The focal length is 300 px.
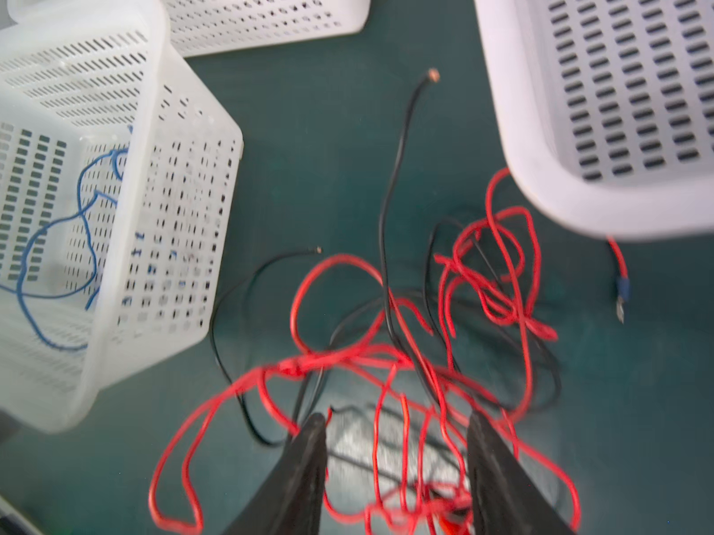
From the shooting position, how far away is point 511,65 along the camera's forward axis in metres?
0.099

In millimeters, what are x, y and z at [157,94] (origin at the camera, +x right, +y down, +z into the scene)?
(-117, -97, 194)

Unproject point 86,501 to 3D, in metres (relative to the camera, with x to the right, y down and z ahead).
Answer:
(-0.276, 0.226, 0.360)

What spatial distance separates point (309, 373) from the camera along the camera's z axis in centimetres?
25.1

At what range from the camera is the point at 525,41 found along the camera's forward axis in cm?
10.0

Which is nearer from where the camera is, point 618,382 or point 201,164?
point 618,382

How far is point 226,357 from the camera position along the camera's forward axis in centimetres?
29.1

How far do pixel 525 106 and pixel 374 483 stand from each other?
23.5cm

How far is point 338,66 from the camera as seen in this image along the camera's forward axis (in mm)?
263

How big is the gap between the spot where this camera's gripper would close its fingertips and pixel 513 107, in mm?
109

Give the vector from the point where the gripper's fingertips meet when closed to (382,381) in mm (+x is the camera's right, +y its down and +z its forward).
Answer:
(9, 30, 125)

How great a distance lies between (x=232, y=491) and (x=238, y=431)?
45 millimetres

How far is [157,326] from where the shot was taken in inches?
9.35

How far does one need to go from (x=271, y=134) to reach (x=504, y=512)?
30.2 centimetres

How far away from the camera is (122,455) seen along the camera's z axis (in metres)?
0.342

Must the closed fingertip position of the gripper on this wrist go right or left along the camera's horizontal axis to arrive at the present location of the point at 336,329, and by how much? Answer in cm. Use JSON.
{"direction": "left", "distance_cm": 2.5}

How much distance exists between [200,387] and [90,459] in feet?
0.561

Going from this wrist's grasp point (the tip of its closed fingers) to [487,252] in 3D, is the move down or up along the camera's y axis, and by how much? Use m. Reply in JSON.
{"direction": "up", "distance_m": 0.057}

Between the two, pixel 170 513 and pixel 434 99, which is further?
pixel 170 513

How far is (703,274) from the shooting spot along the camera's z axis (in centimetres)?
14.0

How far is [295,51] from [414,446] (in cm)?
32.9

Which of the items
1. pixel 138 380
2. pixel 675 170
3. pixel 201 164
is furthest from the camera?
pixel 138 380

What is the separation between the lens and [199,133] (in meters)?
0.247

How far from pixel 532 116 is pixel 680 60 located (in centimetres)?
14.8

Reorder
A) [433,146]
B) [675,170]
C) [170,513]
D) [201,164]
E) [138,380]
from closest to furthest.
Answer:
[675,170], [433,146], [201,164], [170,513], [138,380]

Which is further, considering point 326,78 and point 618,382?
point 326,78

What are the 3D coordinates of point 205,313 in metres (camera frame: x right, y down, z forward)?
(-0.130, 0.037, 0.284)
